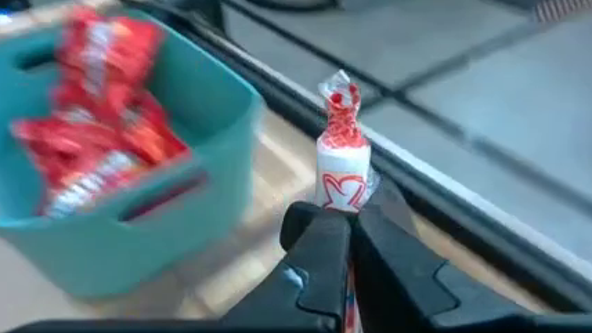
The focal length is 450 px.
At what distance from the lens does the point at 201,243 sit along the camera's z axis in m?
0.263

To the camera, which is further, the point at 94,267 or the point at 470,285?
the point at 94,267

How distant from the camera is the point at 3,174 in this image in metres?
0.310

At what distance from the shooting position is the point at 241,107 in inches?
10.59

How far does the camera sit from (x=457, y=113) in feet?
6.115

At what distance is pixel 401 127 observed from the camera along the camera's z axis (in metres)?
1.804

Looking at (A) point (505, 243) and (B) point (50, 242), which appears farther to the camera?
(A) point (505, 243)

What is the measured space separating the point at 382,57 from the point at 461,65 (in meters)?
0.387

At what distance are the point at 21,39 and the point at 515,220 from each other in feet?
1.161

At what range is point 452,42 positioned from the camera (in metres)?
2.347

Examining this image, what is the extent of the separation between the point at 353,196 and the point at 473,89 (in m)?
2.080

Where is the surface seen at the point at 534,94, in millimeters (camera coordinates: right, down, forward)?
(1062, -320, 1950)

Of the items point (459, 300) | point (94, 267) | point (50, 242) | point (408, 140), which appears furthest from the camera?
point (408, 140)

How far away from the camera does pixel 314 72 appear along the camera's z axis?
2.146 meters

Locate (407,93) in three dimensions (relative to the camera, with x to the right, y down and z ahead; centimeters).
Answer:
(50.1, -32.9, 200.2)

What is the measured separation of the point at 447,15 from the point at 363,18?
498mm

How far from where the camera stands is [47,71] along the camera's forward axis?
1.121 ft

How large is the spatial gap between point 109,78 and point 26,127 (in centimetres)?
7.4

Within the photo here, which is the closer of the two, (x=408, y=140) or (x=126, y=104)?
(x=126, y=104)

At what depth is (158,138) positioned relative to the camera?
0.295 m

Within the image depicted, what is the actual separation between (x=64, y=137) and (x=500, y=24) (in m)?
2.655

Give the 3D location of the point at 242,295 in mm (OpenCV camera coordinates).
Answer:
(-29, 70, 250)

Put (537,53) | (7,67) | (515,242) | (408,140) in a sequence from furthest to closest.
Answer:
(537,53), (408,140), (7,67), (515,242)
